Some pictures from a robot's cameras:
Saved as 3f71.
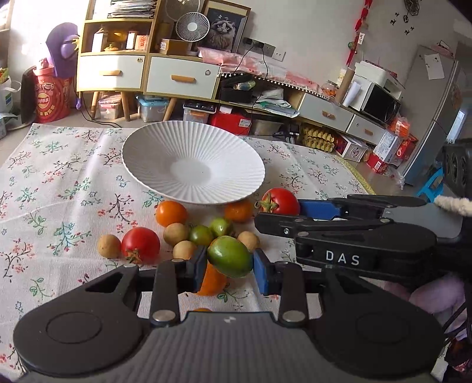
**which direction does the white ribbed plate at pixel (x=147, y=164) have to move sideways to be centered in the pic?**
right

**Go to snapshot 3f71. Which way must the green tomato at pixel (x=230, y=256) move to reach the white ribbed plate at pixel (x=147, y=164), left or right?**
left

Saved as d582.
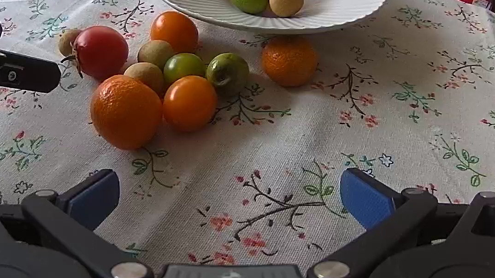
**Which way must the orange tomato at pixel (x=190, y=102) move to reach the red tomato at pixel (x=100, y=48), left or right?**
left

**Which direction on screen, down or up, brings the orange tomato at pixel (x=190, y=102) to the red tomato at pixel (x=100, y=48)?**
up

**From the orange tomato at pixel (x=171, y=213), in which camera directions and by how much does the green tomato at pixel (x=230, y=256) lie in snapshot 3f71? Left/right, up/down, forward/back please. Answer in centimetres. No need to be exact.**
right: 6 cm / down: 2 cm / back: 10 cm

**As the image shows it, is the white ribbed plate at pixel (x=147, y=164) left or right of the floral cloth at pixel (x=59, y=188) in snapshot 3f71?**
right

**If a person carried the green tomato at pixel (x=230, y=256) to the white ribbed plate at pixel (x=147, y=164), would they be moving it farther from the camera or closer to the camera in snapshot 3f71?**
farther

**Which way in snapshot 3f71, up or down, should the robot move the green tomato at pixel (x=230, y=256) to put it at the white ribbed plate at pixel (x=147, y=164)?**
up

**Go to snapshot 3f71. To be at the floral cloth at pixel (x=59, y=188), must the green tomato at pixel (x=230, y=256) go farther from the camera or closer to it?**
farther

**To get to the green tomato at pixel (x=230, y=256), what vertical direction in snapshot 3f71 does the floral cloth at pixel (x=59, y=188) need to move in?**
down

